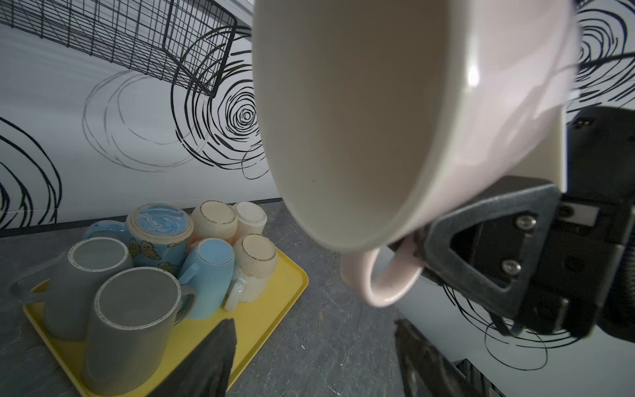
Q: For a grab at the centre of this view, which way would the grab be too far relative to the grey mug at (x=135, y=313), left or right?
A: right
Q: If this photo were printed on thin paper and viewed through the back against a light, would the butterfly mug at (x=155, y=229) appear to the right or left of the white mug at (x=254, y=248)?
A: right
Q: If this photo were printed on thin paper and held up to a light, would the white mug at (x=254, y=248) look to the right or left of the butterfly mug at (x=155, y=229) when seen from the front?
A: right
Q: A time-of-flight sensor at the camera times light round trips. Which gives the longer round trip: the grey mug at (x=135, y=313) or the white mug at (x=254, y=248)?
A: the white mug
